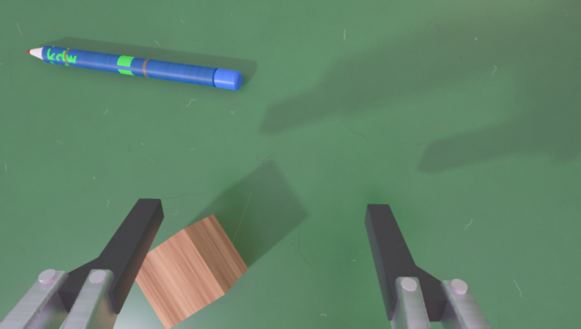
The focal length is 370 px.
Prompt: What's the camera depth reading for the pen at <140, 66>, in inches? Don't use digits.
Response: Seven inches

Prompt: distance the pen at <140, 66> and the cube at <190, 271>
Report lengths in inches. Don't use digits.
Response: Four inches

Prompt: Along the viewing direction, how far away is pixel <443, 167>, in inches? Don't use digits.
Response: Seven inches

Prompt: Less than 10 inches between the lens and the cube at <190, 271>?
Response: Yes

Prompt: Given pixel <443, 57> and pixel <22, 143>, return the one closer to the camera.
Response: Pixel <443, 57>

